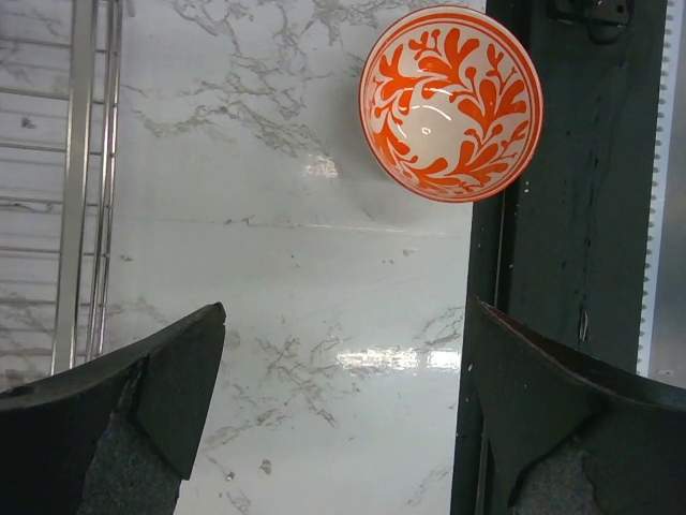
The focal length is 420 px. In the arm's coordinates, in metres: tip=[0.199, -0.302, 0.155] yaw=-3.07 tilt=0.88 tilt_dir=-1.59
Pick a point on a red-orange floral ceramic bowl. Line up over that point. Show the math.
Red-orange floral ceramic bowl: at (451, 96)
Going straight down, the gripper lands at: (323, 284)
Offset right in the image ≈ 0.086 m
Offset up in the image ≈ 0.129 m
Image right, in the arm's axes = (cos(yaw), sin(yaw)) = (cos(-3.07), sin(-3.07)) = (-0.997, -0.072)
Image up, in the arm's axes = (-sin(yaw), cos(yaw)) = (0.072, -0.997)
Move = offset right · image right + offset up · image up = 0.086 · (-0.997, -0.072) + 0.129 · (0.072, -0.997) = (-0.076, -0.135) m
Goal = tip + move = (0.199, -0.302) + (-0.076, -0.135) = (0.123, -0.437) m
Distance to move = √((-0.076)² + (-0.135)²) = 0.155 m
Lined up to begin with (within 0.02 m)? 0.155 ≥ 0.02, so no
